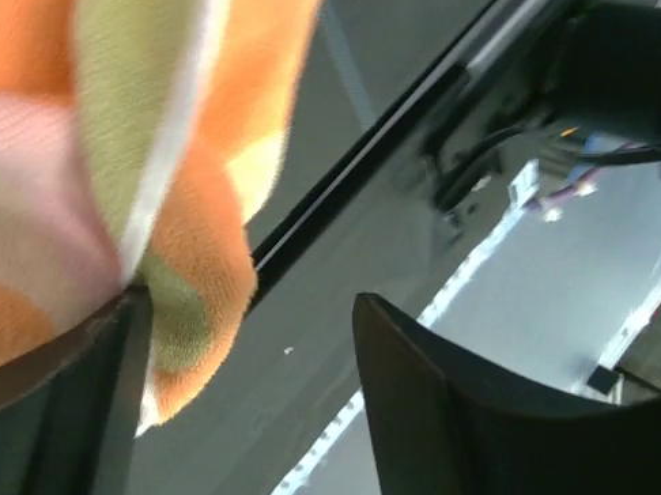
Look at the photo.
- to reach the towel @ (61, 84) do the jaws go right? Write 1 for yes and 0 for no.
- 0
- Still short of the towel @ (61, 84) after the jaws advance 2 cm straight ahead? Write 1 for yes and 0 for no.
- 1
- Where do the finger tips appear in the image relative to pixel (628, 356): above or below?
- above
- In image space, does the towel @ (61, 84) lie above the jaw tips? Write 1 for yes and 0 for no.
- 1
